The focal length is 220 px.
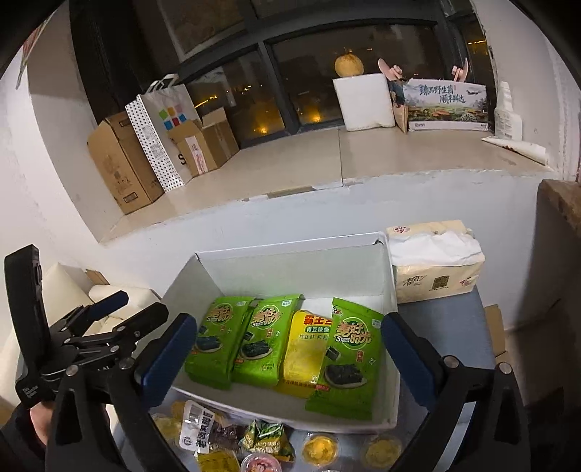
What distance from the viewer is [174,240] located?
1.743 feet

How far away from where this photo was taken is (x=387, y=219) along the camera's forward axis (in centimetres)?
38.6

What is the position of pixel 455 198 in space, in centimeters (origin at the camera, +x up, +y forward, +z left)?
(7.3, 32.5, -30.3)

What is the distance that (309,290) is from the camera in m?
0.324

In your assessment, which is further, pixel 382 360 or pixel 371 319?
pixel 371 319

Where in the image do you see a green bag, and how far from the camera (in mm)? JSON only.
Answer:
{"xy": [267, 436], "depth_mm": 166}

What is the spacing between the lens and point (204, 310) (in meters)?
0.339

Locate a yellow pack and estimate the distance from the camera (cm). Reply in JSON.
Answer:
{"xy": [303, 360], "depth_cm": 24.9}

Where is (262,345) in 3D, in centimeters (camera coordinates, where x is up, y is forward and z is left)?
(-14.8, 27.7, 3.8)

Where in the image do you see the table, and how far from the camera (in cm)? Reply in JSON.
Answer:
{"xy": [443, 326], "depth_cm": 23.4}

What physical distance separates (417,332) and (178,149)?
86.9 cm

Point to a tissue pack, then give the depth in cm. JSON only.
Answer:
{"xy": [435, 268], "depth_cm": 23.2}

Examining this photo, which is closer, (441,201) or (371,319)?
(371,319)

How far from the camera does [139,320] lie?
0.443 ft

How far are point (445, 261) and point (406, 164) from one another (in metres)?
0.214

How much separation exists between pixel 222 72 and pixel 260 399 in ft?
3.447

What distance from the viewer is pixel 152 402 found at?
0.053 meters

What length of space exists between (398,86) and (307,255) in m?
0.565

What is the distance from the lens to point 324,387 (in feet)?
0.677

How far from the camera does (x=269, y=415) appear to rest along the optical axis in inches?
8.17

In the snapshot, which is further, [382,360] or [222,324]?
[222,324]
